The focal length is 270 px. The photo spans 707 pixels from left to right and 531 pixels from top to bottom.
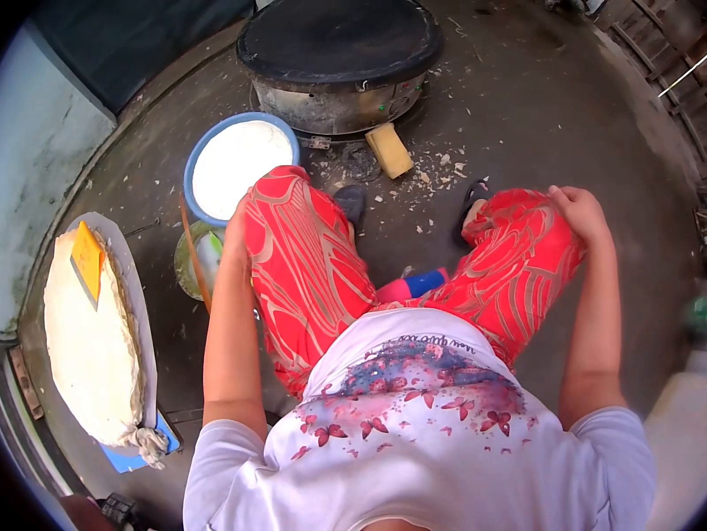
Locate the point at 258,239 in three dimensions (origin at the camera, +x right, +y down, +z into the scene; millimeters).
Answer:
(-118, -32, 323)

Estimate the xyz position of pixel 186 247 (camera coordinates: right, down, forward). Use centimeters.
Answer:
(-49.9, -4.6, 70.1)

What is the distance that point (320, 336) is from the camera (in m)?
0.368

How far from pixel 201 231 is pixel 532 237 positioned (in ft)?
2.666

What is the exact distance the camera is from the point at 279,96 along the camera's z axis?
1.999ft

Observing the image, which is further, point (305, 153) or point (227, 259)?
point (305, 153)

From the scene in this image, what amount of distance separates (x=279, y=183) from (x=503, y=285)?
13.86 inches

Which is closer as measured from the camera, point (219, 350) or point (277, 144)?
point (219, 350)

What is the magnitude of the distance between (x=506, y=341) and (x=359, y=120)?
0.669m

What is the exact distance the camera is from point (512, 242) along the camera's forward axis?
38.3cm

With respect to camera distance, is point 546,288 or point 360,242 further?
point 360,242

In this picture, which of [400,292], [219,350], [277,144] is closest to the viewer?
[219,350]

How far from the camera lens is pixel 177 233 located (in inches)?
30.23

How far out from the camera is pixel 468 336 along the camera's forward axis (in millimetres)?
332

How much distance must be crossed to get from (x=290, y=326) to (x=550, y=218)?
0.413 meters

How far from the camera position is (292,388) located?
40.5 centimetres

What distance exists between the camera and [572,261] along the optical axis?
31.5 cm

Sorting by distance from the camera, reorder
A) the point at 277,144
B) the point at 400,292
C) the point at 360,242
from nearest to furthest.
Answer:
the point at 400,292 < the point at 277,144 < the point at 360,242

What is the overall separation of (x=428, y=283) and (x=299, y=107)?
0.559 metres

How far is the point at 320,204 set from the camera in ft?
1.150

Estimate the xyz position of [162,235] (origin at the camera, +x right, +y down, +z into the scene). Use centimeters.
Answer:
(-66.4, -9.3, 76.6)

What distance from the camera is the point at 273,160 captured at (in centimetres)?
65.6

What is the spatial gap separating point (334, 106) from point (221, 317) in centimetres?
56.2
